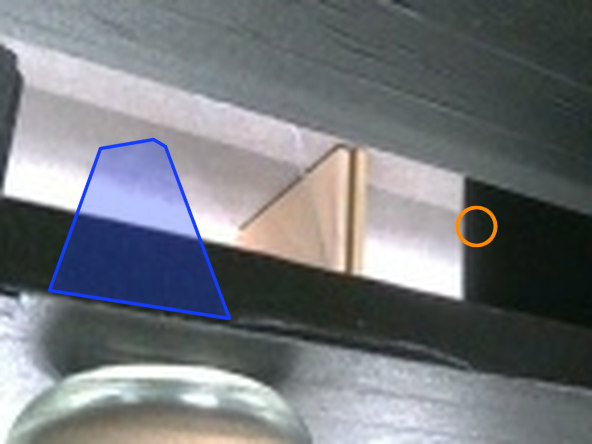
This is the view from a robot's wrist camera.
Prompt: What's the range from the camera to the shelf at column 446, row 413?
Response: approx. 18.5 cm

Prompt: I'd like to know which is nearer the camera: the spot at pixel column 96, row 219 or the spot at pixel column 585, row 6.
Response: the spot at pixel column 96, row 219

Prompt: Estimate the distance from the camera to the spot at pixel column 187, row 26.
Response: approx. 31.5 cm

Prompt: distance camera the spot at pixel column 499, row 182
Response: approx. 39.5 cm

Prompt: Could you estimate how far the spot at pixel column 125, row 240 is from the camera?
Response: approx. 13.9 cm

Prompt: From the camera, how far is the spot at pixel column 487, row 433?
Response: approx. 20.6 cm

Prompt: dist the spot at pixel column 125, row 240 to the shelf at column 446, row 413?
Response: approx. 8.1 cm

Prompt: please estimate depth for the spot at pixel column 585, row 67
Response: approx. 31.1 cm

